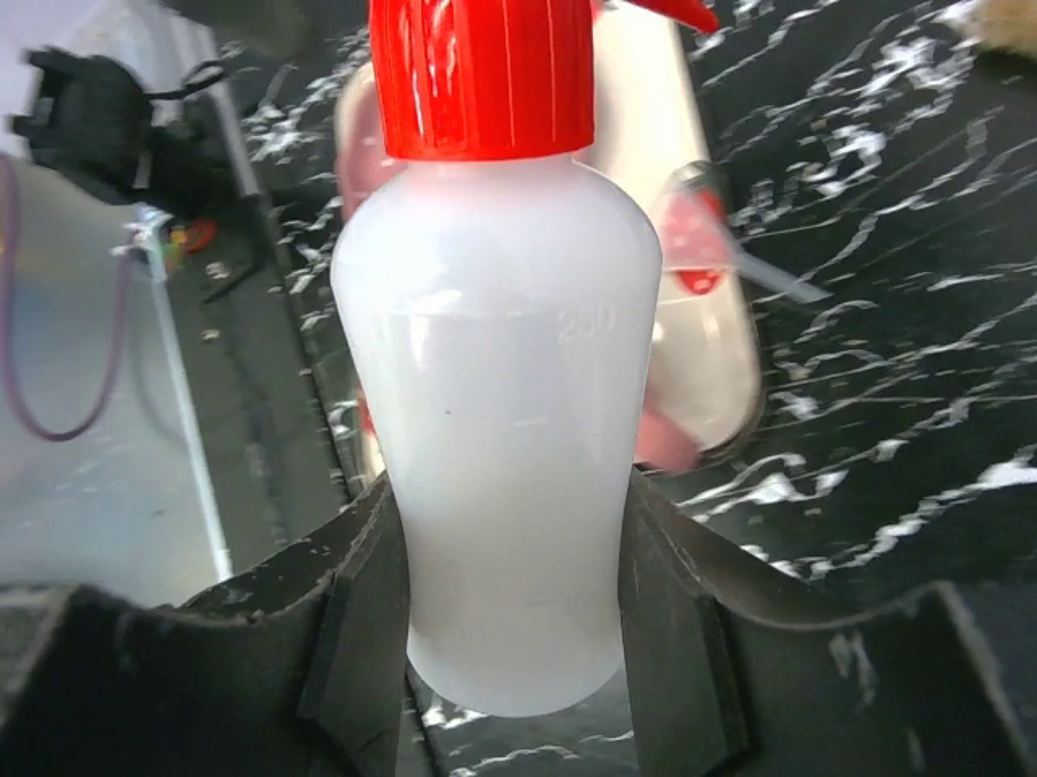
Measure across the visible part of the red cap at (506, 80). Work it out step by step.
Real span: about 3.1 cm
Opposite edges: (376, 80), (592, 80)
Span in pixels = 592 - 376 = 216 px
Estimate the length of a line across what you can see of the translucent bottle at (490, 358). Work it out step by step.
Real span: about 4.8 cm
Opposite edges: (354, 358), (647, 358)
Span in pixels = 647 - 354 = 293 px
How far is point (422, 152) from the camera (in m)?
0.090
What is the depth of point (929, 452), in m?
0.317
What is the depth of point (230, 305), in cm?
52.5
